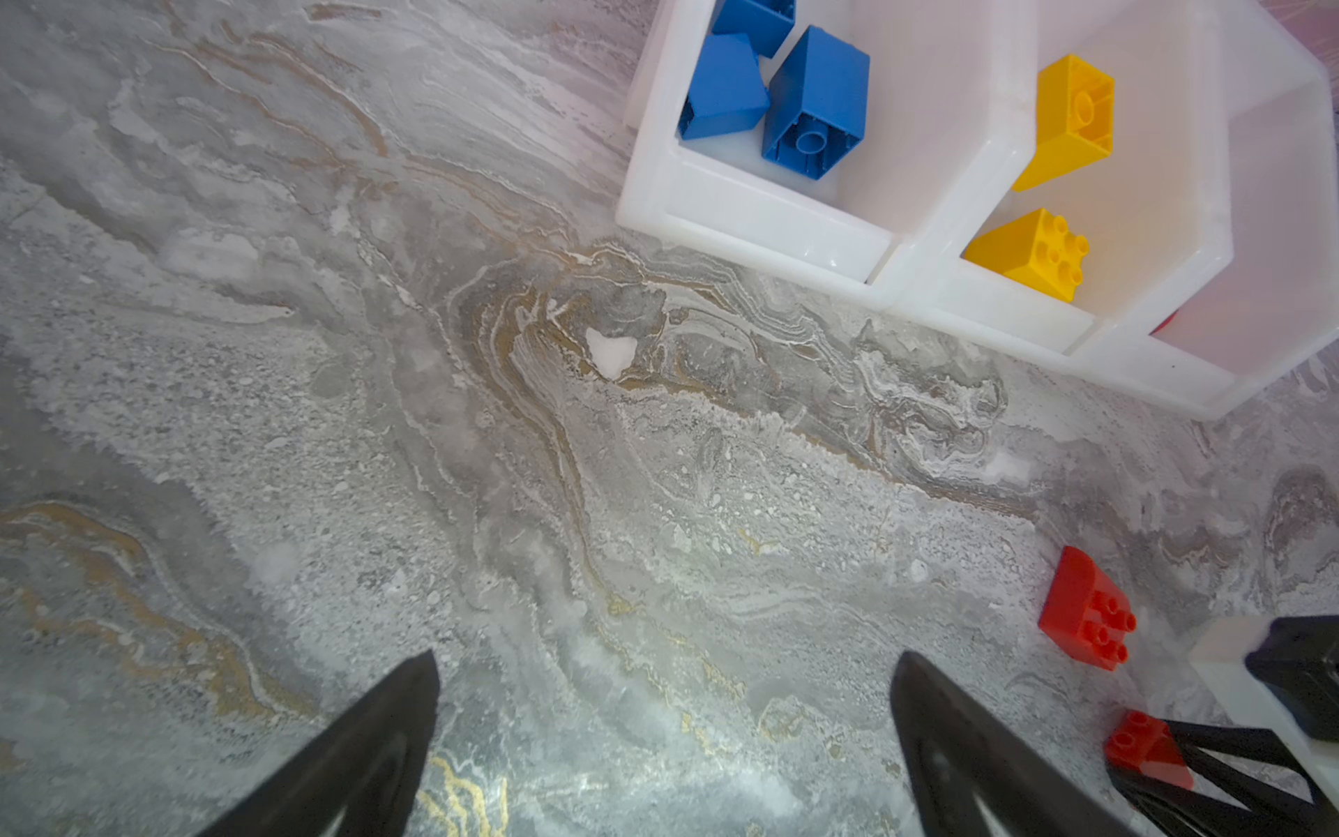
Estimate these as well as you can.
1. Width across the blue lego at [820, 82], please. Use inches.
I'd say 1.8 in.
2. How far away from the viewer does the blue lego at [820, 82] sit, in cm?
Roughly 19.3 cm from the viewpoint.
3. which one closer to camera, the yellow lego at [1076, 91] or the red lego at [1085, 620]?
That's the yellow lego.
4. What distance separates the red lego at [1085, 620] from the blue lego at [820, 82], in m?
That's roughly 0.275 m.
